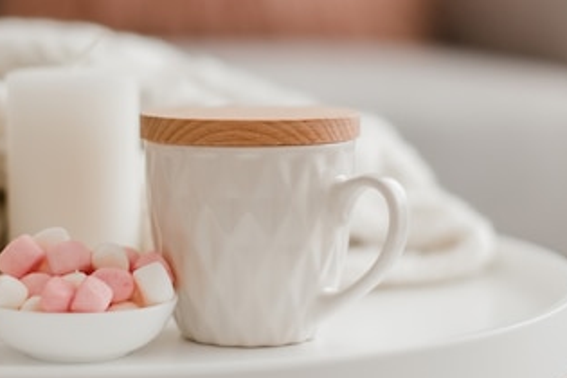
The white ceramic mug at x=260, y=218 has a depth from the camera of 89.2cm.
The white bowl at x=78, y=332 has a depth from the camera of 85.6cm.
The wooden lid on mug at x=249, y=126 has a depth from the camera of 88.7cm.
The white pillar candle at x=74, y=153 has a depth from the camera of 98.4cm.
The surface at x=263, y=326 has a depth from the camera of 89.9cm.
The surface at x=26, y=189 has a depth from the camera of 99.1cm.
